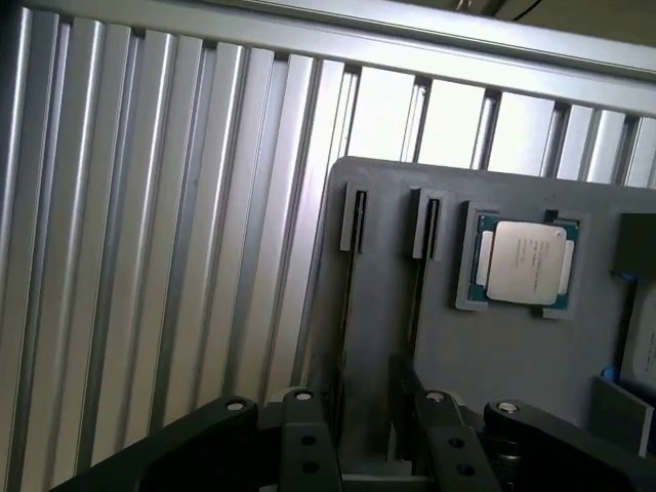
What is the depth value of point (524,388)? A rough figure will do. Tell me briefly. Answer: In this image, the depth of point (524,388) is roughly 23 centimeters.
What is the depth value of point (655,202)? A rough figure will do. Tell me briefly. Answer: In this image, the depth of point (655,202) is roughly 22 centimeters.
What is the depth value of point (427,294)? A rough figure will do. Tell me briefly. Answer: In this image, the depth of point (427,294) is roughly 22 centimeters.
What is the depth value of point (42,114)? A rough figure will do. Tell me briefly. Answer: In this image, the depth of point (42,114) is roughly 22 centimeters.
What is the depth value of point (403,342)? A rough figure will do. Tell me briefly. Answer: In this image, the depth of point (403,342) is roughly 23 centimeters.
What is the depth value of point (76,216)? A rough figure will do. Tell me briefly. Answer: In this image, the depth of point (76,216) is roughly 23 centimeters.
